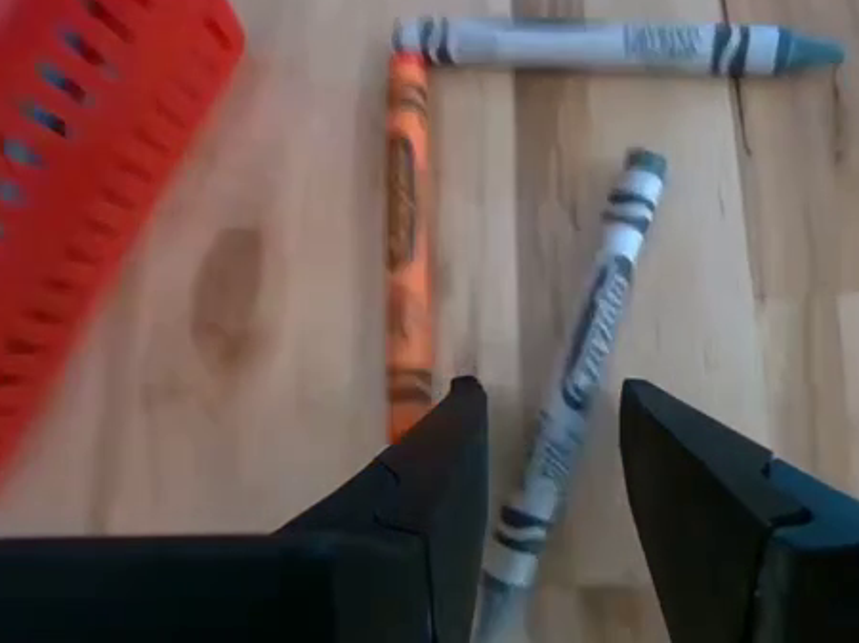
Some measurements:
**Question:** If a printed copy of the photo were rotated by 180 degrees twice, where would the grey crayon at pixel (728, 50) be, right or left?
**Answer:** Right

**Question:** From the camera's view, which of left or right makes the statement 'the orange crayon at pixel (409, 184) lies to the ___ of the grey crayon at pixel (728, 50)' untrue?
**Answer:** Right

